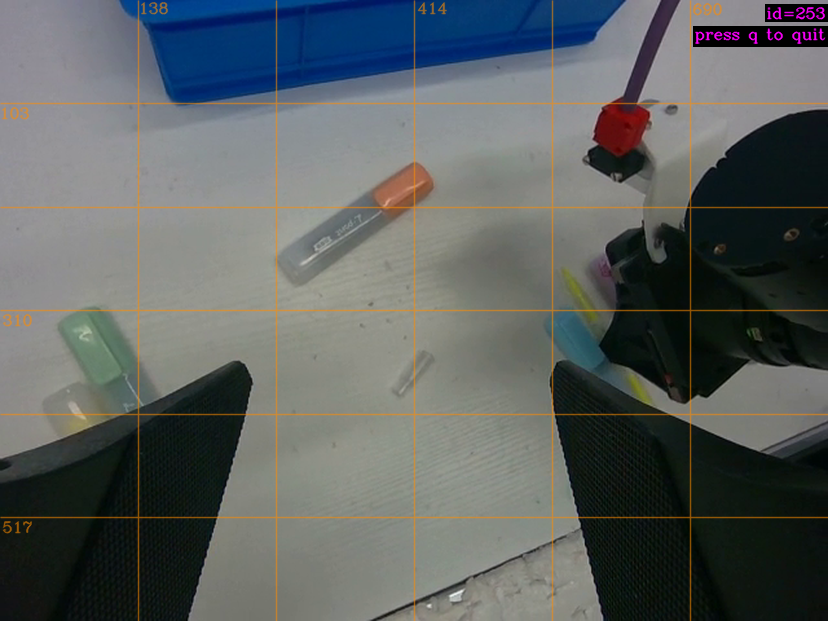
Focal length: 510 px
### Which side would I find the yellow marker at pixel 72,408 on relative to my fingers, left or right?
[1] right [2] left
[2]

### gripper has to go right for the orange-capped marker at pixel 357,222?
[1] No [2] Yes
[1]

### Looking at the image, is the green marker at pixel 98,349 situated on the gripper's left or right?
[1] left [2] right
[1]

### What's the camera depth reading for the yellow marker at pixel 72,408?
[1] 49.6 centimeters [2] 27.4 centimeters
[2]

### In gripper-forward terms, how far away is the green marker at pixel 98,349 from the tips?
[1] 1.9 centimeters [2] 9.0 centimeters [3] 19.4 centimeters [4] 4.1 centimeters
[2]

